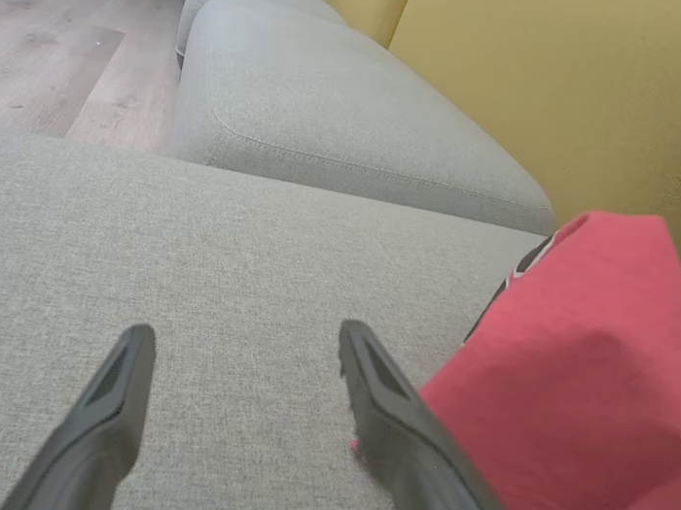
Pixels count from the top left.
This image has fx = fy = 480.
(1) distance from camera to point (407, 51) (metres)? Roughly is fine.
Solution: 1.51 metres
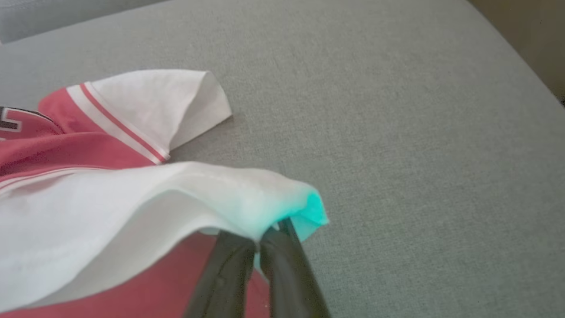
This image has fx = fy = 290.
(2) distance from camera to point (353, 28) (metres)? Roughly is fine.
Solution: 0.33 metres
